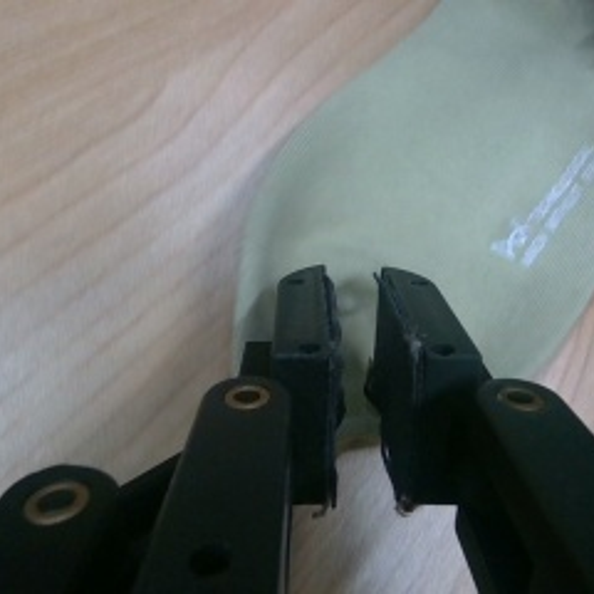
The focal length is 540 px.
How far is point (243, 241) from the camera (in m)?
0.111
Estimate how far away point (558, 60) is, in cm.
14.9
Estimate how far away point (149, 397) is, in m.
0.105
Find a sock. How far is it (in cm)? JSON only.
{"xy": [464, 174], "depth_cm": 12.4}
